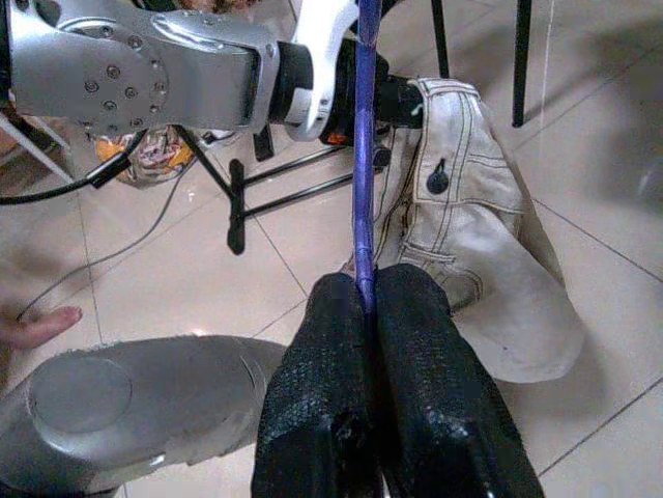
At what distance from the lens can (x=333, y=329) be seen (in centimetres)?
7.0

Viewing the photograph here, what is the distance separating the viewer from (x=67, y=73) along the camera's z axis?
0.620ft

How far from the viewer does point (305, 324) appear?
0.077 metres

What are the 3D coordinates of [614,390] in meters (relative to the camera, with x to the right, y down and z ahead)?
(0.498, 0.251, 0.721)

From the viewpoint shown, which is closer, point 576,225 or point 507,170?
point 507,170

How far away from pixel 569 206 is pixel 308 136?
86.8cm

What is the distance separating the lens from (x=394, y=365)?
0.214 ft

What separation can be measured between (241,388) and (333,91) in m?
0.237

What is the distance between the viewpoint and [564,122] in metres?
1.055

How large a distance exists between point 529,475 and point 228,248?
1214 millimetres

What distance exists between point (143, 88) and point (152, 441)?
220mm

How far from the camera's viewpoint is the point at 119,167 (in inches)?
10.49

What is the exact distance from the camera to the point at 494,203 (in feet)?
1.071

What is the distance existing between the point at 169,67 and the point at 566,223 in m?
0.932

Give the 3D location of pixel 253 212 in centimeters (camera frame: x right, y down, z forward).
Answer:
(-23.3, -10.4, 126.0)

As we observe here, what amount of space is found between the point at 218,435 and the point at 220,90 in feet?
0.825

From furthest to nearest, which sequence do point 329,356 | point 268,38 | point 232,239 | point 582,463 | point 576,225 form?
point 232,239 → point 576,225 → point 582,463 → point 268,38 → point 329,356

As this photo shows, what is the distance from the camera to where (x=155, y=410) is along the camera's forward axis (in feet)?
0.915

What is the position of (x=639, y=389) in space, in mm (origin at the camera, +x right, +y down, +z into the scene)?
(533, 245, 711)

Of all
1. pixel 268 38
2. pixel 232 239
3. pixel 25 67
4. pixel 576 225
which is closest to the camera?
pixel 25 67

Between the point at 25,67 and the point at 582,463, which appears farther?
the point at 582,463

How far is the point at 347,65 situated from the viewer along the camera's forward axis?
256 millimetres

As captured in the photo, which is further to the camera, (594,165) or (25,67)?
(594,165)
